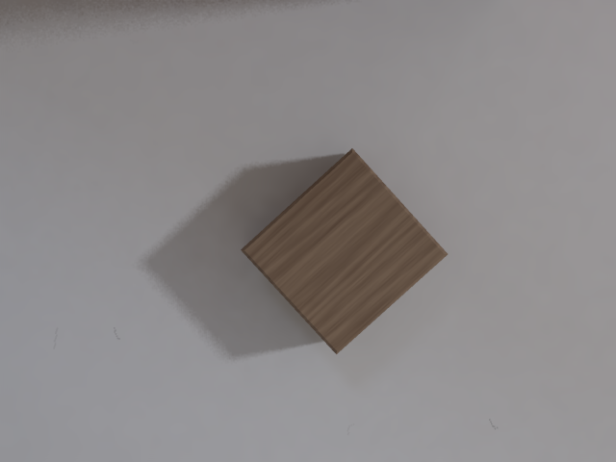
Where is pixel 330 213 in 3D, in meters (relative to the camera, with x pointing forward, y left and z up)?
(0.209, -0.007, 0.005)

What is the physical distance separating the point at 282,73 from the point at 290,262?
6.4 centimetres

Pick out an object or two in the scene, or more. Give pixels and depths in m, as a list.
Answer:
- block (344,251): 0.209 m

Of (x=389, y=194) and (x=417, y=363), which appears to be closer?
(x=389, y=194)

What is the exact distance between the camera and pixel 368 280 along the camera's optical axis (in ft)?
0.688

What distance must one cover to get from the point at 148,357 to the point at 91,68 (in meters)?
0.096

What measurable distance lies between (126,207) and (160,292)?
0.030 meters

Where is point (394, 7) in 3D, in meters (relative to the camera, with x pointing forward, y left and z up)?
(0.229, -0.028, 0.072)

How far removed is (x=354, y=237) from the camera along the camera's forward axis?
20.9 centimetres

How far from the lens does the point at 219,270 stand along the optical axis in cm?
23.3

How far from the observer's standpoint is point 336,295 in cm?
21.0

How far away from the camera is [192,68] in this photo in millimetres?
230

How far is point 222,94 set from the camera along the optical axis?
230mm

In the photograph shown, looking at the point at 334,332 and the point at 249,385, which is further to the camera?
the point at 249,385

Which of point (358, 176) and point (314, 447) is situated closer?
point (358, 176)

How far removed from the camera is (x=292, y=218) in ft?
0.685

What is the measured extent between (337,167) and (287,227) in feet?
0.075

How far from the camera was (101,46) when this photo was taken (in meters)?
0.230
